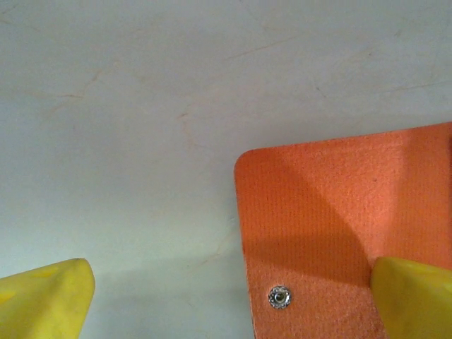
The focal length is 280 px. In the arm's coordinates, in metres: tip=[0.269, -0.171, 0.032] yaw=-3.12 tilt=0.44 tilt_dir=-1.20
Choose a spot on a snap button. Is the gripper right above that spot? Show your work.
Snap button: pixel (281, 298)
Going straight down, the gripper lands at: (238, 254)
Gap right in the image: about 0.017 m
Gap up in the image: about -0.009 m
Image right, in the arm's axes = (cos(yaw), sin(yaw)) = (cos(-3.12), sin(-3.12)) = (-1.000, -0.022)
Image up, in the arm's axes = (-sin(yaw), cos(yaw)) = (0.022, -1.000)
Move = gap right * image right + gap up * image up = 0.017 * (-1.000, -0.022) + (-0.009) * (0.022, -1.000) = (-0.017, 0.009) m
Goal = tip + move = (0.269, -0.171) + (-0.017, 0.009) = (0.252, -0.162) m
Length of the move = sqrt((-0.017)^2 + 0.009^2) = 0.019 m
Lined up (within 0.02 m)? 0.019 < 0.02, so yes
